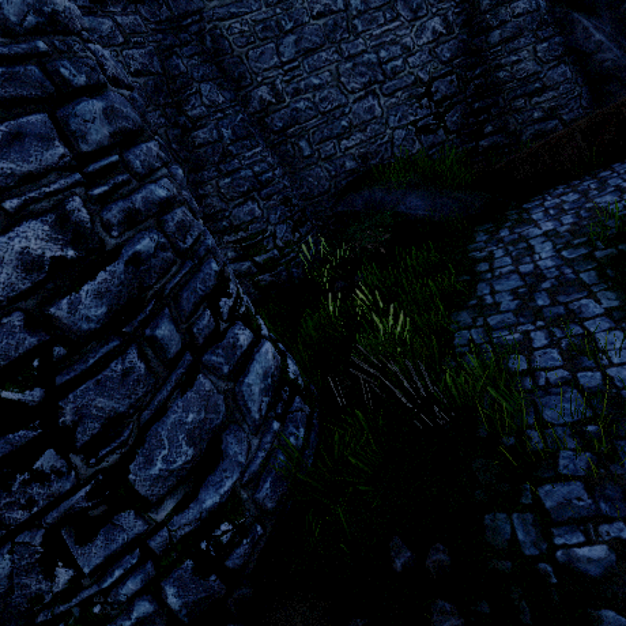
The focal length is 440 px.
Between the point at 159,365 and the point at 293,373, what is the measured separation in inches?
82.3

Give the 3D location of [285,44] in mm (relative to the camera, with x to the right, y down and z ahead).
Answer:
(-677, -6488, 9829)

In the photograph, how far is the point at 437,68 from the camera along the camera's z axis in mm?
11072

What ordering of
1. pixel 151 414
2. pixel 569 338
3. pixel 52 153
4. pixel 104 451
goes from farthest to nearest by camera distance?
pixel 569 338, pixel 151 414, pixel 104 451, pixel 52 153

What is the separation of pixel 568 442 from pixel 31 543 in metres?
4.37

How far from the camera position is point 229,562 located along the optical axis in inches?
157

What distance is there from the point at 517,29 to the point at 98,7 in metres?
9.71

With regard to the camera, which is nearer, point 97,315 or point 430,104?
point 97,315

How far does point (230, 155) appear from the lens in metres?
9.18

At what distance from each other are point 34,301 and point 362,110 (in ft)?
32.6

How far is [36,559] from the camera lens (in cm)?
340

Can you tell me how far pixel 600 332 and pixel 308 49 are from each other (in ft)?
29.3

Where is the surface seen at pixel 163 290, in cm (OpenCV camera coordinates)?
(-140, -23, 404)

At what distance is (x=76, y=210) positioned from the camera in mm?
3282

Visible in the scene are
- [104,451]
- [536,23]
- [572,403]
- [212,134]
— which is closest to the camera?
[104,451]

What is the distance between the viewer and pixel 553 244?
7185mm

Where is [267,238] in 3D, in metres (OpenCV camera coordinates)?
(-1.03, -1.68, 9.54)

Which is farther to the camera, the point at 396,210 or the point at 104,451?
the point at 396,210

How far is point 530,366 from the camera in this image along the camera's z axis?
500cm

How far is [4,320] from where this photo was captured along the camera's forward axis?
2945 millimetres

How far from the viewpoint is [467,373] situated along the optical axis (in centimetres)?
504

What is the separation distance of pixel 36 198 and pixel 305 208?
25.7ft

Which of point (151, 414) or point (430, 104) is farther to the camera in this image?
point (430, 104)
